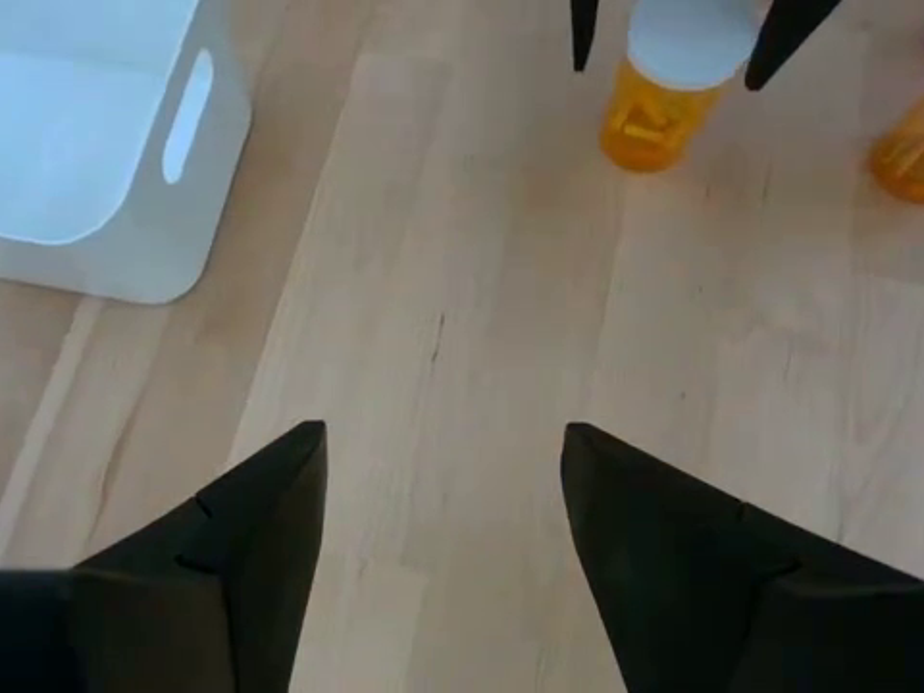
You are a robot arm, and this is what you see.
Which way should the white bin @ x=6, y=143 slide to reach the nearer side edge of the photo, right or left?
1) left
2) right
1) left
If something struck the white bin @ x=6, y=143 on its left as seen in the photo, would the white bin @ x=6, y=143 move toward the edge or the middle of the frame?
1) the edge
2) the middle
2) the middle
